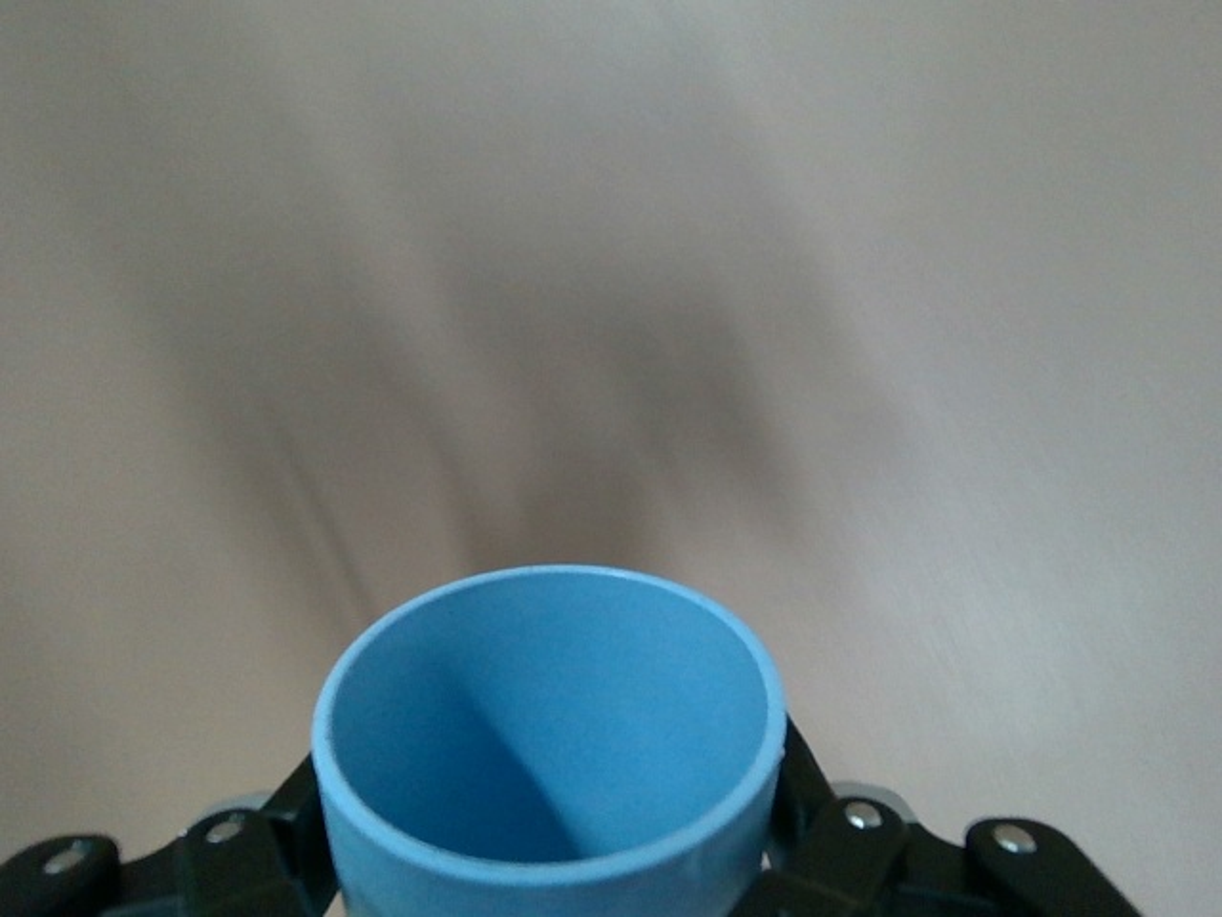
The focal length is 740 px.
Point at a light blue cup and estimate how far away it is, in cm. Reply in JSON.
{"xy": [548, 740], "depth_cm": 15.9}
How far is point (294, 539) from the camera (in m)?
0.306
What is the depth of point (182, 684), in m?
0.325
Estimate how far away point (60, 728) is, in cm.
34.4
